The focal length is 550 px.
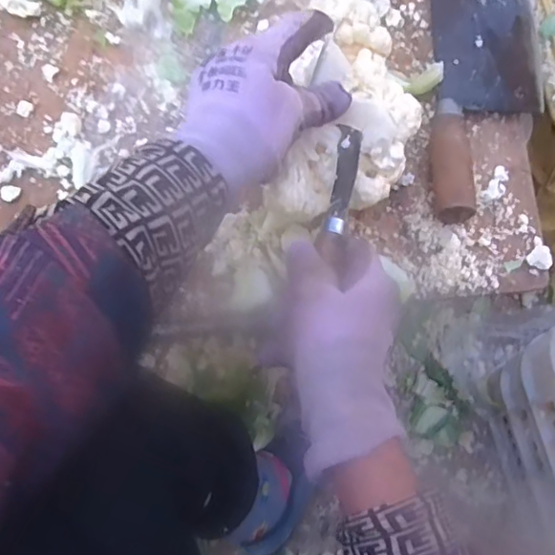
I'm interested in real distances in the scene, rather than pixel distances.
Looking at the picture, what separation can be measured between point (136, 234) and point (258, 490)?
350mm

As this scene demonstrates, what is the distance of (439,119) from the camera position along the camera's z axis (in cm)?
43.3

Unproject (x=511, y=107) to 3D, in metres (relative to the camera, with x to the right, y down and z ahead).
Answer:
(0.190, -0.137, 0.441)

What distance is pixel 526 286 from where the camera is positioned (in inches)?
15.94

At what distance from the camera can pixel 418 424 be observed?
2.120ft

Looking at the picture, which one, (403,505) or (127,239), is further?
(127,239)

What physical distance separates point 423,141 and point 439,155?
1.49 inches

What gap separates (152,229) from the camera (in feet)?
0.93

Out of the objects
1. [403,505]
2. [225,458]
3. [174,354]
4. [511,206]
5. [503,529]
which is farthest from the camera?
[174,354]

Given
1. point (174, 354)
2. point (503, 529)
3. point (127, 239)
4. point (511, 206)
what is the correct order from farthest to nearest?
point (174, 354) > point (503, 529) > point (511, 206) > point (127, 239)

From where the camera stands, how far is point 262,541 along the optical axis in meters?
0.57

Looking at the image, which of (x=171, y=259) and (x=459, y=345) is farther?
(x=459, y=345)

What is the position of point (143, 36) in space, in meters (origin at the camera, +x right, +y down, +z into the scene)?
(-0.110, -0.200, 0.501)

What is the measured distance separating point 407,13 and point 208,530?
19.33 inches

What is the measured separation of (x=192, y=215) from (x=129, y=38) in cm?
27.9

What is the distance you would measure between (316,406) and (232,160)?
0.453ft

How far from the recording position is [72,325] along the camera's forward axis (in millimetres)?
259

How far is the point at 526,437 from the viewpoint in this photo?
528 mm

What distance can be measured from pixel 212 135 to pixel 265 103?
3.6 cm

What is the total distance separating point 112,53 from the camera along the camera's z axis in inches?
20.30

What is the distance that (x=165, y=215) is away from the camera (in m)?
0.28

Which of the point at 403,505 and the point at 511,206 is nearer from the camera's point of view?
the point at 403,505

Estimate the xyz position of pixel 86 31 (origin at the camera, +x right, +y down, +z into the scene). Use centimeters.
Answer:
(-16.4, -21.3, 52.8)
